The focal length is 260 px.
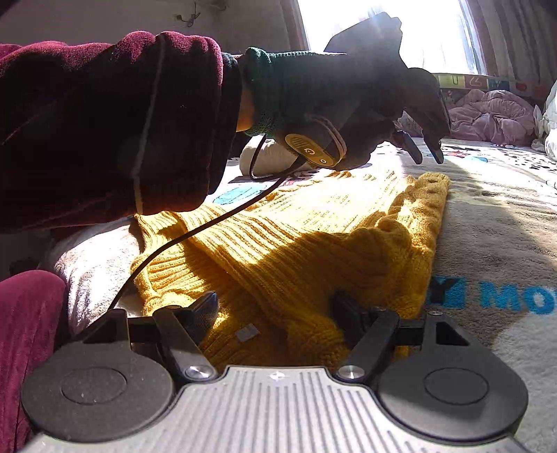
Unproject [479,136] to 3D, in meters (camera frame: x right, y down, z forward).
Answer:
(1.037, -0.503, 0.942)

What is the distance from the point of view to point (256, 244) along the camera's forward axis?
19.6 centimetres

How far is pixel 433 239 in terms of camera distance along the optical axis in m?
0.18

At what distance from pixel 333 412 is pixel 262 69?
182mm

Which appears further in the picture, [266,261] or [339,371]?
[266,261]

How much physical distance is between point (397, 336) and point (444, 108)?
0.22m

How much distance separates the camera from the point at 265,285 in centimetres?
15.6

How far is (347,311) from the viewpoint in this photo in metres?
0.11

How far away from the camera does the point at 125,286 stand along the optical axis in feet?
0.69

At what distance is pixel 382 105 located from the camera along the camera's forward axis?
17.8 centimetres

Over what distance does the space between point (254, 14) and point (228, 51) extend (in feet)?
1.52

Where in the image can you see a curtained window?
(432, 38)

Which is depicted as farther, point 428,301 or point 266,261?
point 266,261

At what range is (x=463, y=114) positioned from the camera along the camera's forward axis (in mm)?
1050

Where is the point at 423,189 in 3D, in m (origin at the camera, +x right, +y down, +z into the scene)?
(0.181, -0.057, 0.276)

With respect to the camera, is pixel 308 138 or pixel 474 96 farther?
pixel 474 96

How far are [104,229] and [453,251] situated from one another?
0.52 m

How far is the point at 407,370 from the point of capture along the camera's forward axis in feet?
0.17
